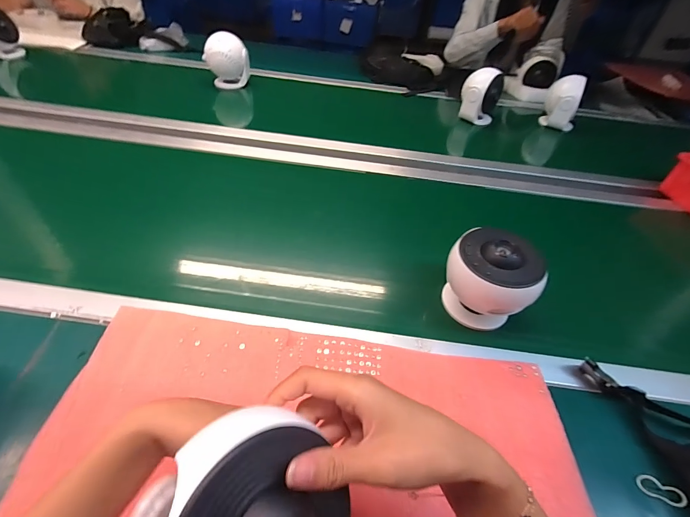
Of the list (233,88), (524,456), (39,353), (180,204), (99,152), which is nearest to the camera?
(524,456)

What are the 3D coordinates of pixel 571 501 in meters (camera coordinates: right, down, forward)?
(0.214, 0.229, 0.316)

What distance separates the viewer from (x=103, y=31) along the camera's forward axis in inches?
46.34

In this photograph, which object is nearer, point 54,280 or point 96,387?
point 96,387

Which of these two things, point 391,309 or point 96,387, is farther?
point 391,309

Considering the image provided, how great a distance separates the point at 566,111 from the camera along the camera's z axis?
957 mm

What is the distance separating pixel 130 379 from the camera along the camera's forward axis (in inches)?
14.37

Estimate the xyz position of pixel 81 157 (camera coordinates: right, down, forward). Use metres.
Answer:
(-0.895, -0.344, 1.139)

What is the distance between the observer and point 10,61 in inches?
40.91

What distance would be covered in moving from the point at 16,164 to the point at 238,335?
1124 mm

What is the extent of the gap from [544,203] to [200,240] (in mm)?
1417

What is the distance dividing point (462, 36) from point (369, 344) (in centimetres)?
128.8

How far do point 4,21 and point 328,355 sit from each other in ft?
4.599

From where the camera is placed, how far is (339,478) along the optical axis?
0.179 metres

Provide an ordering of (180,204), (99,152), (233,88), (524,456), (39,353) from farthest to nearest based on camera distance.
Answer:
1. (180,204)
2. (99,152)
3. (233,88)
4. (39,353)
5. (524,456)

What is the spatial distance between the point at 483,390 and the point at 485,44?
4.132 feet

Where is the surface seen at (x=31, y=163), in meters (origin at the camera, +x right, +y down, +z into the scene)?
(-0.979, -0.297, 1.046)

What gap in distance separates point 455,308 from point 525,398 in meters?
0.139

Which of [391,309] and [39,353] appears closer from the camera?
[39,353]

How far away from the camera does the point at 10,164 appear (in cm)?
100.1

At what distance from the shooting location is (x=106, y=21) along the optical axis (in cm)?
117.9

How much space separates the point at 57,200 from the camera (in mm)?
1138

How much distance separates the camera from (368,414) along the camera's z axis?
0.199 m
